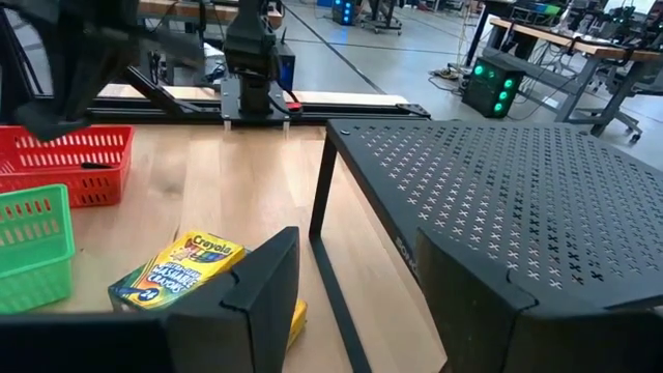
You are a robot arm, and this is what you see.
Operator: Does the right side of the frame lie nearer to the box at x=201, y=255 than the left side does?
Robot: no
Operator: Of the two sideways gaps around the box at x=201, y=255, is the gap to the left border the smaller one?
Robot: yes
